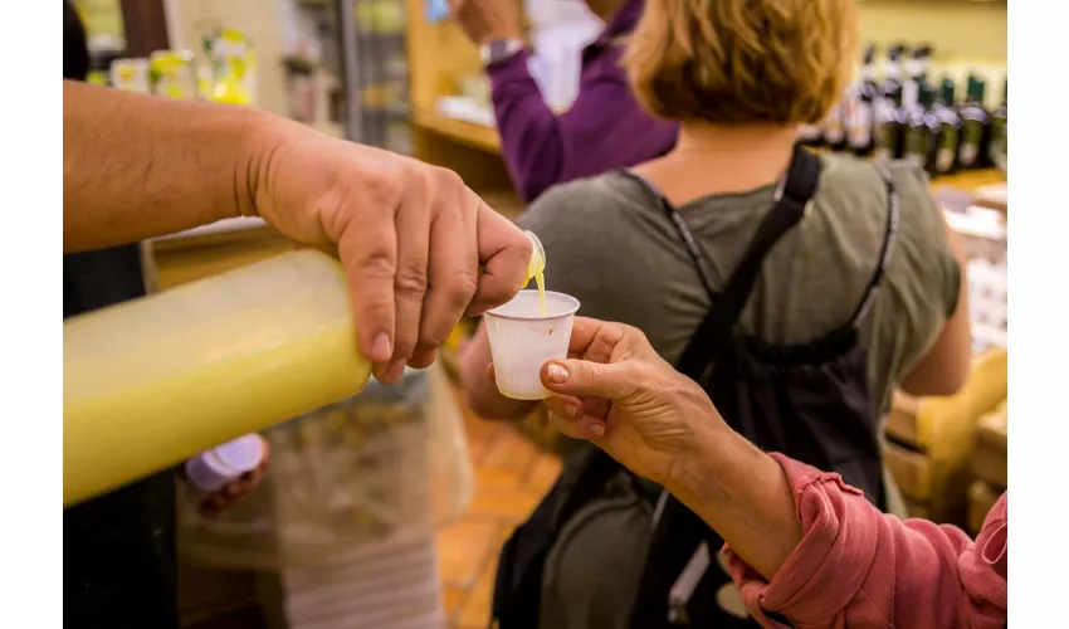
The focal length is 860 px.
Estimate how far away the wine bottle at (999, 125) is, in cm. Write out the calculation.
Opposite edges: (1004, 77), (1004, 173)
Actual span ≈ 21.2 cm
Span in pixels = 173 − 77 = 96 px
Depth = focal length × actual span / span in pixels = 860 × 21.2 / 96 = 189.9 cm
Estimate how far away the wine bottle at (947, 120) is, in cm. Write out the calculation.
Opposite edges: (946, 78), (948, 172)
Actual span ≈ 22.0 cm
Span in pixels = √((948 − 946)² + (172 − 78)²) = 94 px
Depth = focal length × actual span / span in pixels = 860 × 22.0 / 94 = 201.3 cm
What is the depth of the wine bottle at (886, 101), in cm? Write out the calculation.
Opposite edges: (891, 45), (892, 158)
Actual span ≈ 26.7 cm
Span in pixels = √((892 − 891)² + (158 − 45)²) = 113 px
Depth = focal length × actual span / span in pixels = 860 × 26.7 / 113 = 203.2 cm
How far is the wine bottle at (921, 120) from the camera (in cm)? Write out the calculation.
Opposite edges: (926, 79), (920, 164)
Actual span ≈ 19.8 cm
Span in pixels = √((926 − 920)² + (164 − 79)²) = 85 px
Depth = focal length × actual span / span in pixels = 860 × 19.8 / 85 = 200.3 cm
